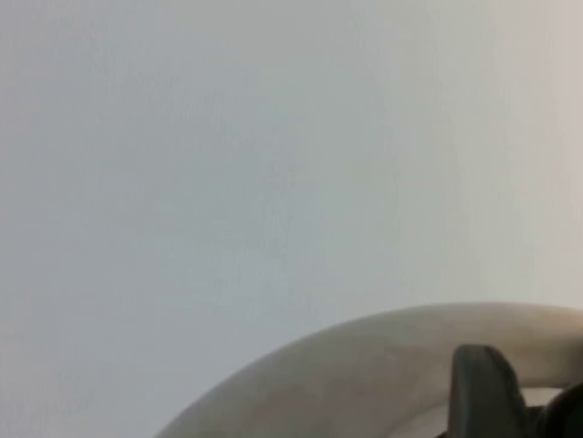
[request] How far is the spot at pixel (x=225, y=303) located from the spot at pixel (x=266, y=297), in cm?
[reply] 2.6 cm
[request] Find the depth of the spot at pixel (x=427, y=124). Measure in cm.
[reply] 47.3 cm
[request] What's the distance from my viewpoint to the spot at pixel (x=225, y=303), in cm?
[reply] 42.7 cm
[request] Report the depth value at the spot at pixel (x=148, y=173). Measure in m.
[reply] 0.405 m
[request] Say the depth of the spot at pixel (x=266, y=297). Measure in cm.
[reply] 43.7 cm
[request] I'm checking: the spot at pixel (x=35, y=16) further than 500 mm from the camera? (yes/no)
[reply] No
